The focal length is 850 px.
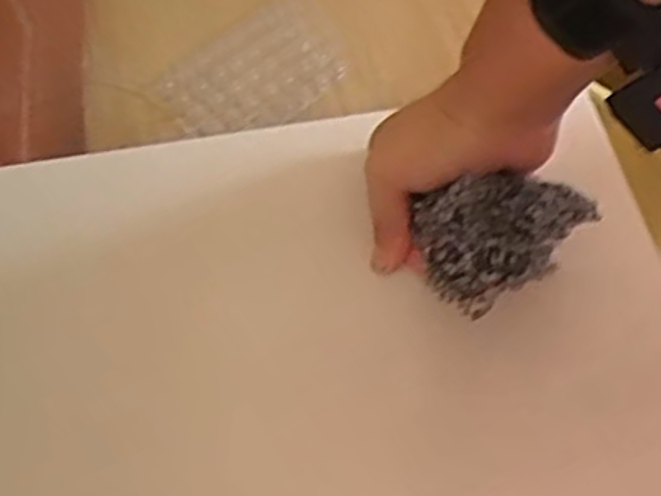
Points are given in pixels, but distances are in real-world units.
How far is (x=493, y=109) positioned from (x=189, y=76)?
761 millimetres

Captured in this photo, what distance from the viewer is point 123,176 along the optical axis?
17.90 inches

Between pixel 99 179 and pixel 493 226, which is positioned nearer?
pixel 493 226

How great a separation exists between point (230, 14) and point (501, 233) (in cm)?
91.7

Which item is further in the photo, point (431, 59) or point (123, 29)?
point (431, 59)

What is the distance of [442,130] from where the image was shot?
1.266 feet

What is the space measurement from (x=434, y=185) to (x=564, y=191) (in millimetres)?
61

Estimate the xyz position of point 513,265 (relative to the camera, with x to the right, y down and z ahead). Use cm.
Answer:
(7.7, 0.7, 36.1)

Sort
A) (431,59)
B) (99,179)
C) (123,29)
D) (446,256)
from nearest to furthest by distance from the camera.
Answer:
(446,256), (99,179), (123,29), (431,59)

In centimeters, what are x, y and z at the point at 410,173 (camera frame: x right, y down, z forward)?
(3.7, -3.5, 39.8)

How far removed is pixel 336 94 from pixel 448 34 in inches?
10.38

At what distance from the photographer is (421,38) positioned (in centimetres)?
126.2

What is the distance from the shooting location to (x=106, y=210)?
0.444 m

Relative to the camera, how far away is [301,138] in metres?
0.470

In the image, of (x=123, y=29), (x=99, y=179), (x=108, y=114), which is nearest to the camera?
(x=99, y=179)

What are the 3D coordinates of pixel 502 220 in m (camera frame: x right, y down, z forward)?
(0.075, -0.012, 0.375)

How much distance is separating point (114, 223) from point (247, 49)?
27.10 inches

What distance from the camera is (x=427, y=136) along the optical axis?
392 millimetres

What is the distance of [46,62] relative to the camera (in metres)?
1.070

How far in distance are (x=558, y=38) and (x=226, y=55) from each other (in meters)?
0.809

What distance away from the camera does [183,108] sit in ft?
3.464

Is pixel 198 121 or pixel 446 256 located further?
pixel 198 121

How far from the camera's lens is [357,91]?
42.90 inches
